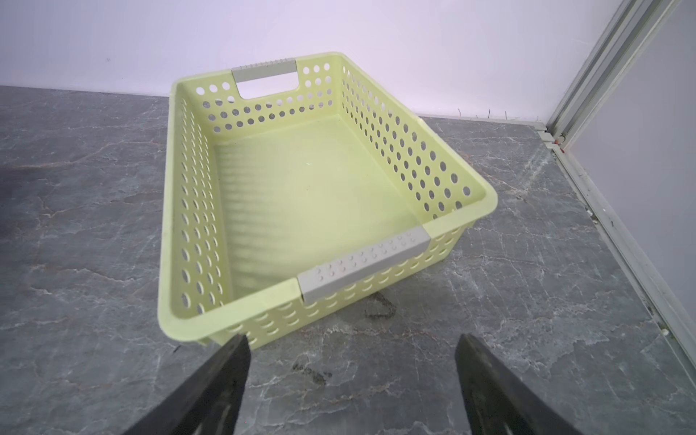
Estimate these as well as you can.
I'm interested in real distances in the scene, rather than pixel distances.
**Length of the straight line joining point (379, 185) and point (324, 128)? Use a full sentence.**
Going straight from point (379, 185) to point (324, 128) covers 134 mm.

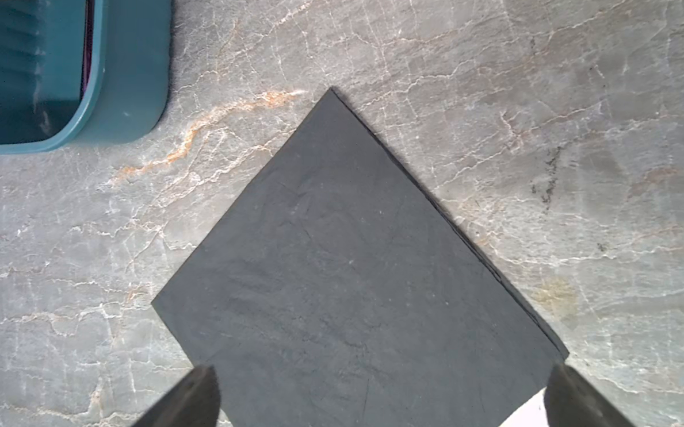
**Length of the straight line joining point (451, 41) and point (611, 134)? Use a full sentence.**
Going straight from point (451, 41) to point (611, 134) covers 99 mm.

